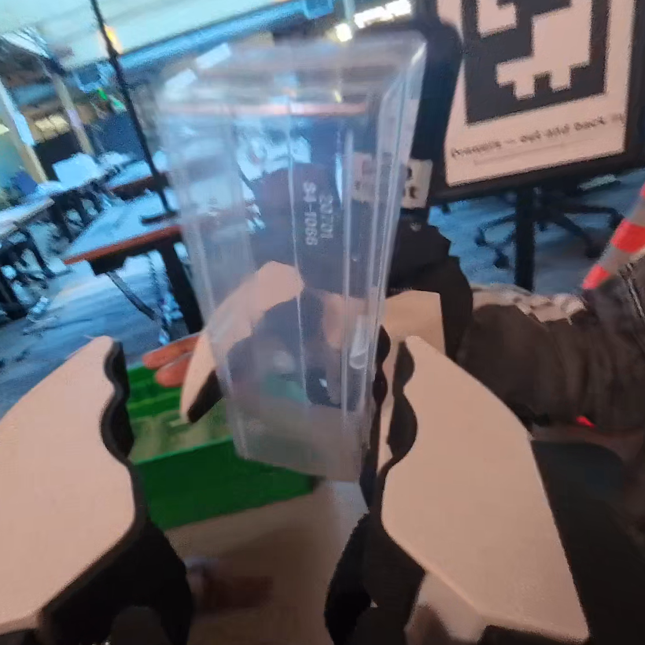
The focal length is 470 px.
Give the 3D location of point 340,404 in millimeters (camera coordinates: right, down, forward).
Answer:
(5, 29, 157)

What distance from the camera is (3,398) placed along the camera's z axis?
8.172 ft

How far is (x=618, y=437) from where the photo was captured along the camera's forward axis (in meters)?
0.421

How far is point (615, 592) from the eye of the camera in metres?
0.065

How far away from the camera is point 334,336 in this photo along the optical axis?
0.463 feet

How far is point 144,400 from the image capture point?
1.935 ft

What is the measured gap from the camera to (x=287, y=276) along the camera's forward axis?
132 mm

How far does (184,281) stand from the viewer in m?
1.903

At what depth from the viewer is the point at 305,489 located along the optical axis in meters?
0.454

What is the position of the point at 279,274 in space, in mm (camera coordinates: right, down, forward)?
(-13, -12, 132)

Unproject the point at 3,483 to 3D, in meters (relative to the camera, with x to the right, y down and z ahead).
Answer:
(-0.054, 0.028, 0.070)

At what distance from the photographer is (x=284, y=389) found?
6.28 inches
